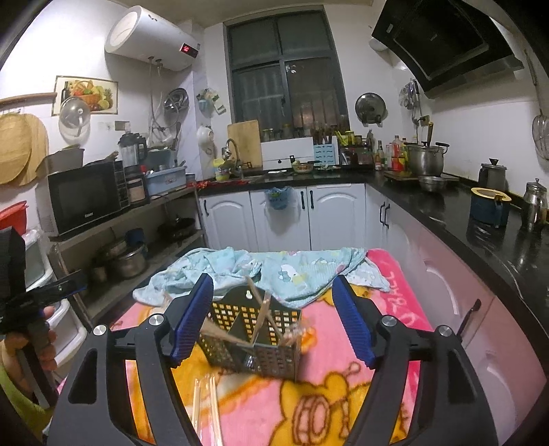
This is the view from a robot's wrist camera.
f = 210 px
Depth reading at the surface at 310,199?
1.43 meters
Is the surface at 224,186 further back in the scene than the surface at 297,382? Yes or no?
Yes
Give the depth of the surface at 428,112 relative to the camera.
1.05 meters
Give me the depth of the surface at 344,132.
1.70 meters
Need depth of the surface at 372,350 from the camera.
0.06 meters
i need the depth for the surface at 338,149
1.76 meters
Distance between the surface at 372,350 and the surface at 297,382 please
0.32 meters
